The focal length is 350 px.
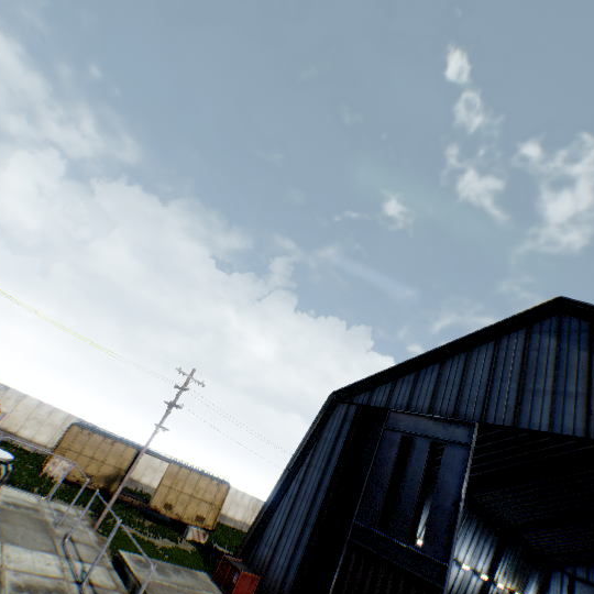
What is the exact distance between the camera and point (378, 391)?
64.0ft

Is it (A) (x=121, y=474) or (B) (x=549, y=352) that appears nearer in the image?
(B) (x=549, y=352)

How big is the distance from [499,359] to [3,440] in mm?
35671

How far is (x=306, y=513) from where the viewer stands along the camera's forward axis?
17708mm

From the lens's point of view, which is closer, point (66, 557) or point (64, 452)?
point (66, 557)

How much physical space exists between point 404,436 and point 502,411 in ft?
16.1

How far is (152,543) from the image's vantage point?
21.0 metres

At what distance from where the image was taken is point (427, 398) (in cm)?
1712

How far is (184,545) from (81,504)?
7159 millimetres

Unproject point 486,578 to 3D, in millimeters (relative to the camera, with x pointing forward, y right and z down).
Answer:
(33749, 19484, 28884)

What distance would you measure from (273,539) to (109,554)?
7.71 meters

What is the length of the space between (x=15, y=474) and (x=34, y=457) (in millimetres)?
8146

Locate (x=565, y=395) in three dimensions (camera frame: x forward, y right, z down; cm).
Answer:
(1305, 1061, 393)

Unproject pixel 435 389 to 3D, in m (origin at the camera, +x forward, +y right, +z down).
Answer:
(17.13, 7.01, 4.77)

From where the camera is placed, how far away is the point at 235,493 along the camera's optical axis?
40143 mm

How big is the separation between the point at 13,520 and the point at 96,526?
4.94 metres

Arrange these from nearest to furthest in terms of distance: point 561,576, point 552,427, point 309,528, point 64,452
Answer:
1. point 552,427
2. point 309,528
3. point 64,452
4. point 561,576

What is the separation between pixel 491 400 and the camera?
14.9 metres

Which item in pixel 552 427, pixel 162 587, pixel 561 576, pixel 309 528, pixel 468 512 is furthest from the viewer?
pixel 561 576

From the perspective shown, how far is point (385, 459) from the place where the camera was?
16.4 m

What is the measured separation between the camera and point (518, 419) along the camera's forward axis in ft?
44.8

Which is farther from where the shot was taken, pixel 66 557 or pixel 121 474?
pixel 121 474

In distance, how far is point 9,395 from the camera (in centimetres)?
2920
